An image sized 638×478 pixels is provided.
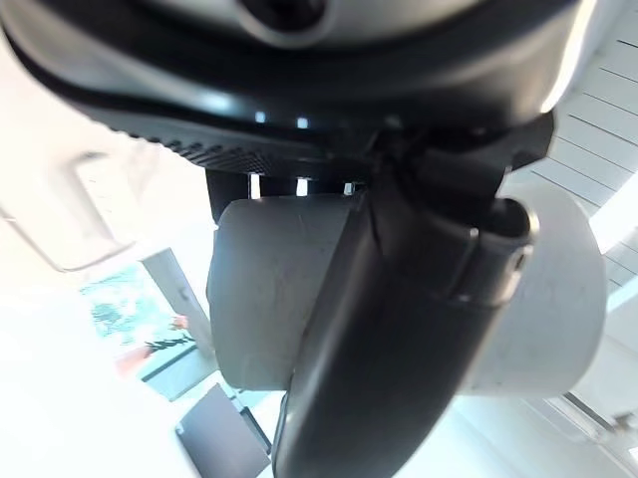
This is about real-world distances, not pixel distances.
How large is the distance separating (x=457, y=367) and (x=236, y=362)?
63mm

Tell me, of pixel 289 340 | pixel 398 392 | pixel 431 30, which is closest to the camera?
pixel 431 30

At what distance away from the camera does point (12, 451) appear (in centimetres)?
27.0

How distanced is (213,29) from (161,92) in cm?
1.3

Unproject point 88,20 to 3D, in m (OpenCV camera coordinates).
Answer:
(-0.035, -0.033, 0.042)

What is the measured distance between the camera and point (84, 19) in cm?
4.2

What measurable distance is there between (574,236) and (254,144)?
9.7 cm

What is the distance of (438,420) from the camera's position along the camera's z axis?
0.066 meters

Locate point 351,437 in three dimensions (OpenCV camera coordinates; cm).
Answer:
(0.4, 4.2, 6.8)

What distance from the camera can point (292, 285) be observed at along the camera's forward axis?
0.292 ft

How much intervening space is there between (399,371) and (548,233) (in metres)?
0.068

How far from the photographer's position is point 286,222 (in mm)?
96

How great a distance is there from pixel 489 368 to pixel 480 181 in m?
0.066

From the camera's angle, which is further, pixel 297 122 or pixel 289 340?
pixel 289 340

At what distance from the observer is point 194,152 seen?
2.72 inches

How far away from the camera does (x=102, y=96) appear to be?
0.052 m

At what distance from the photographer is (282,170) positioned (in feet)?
0.251

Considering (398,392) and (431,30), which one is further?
(398,392)

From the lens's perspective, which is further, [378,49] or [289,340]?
[289,340]

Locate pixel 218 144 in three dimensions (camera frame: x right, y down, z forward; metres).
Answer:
(-0.024, -0.022, 0.062)

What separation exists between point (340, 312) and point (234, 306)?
42mm

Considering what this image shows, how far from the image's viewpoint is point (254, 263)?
90mm

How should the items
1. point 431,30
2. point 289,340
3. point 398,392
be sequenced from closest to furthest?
point 431,30, point 398,392, point 289,340
